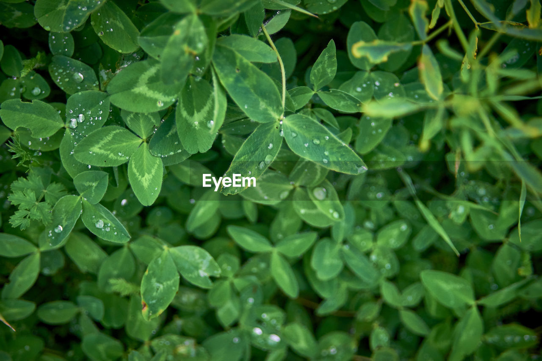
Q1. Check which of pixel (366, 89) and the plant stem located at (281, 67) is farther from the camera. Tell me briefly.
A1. Looks like pixel (366, 89).

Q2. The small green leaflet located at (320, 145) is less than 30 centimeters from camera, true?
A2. Yes.

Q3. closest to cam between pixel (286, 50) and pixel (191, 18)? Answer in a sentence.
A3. Pixel (191, 18) is closer to the camera.

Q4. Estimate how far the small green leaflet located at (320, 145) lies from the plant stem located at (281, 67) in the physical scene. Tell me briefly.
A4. 2.8 centimeters

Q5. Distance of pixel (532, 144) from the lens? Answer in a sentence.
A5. The camera is 18.1 centimeters from pixel (532, 144).

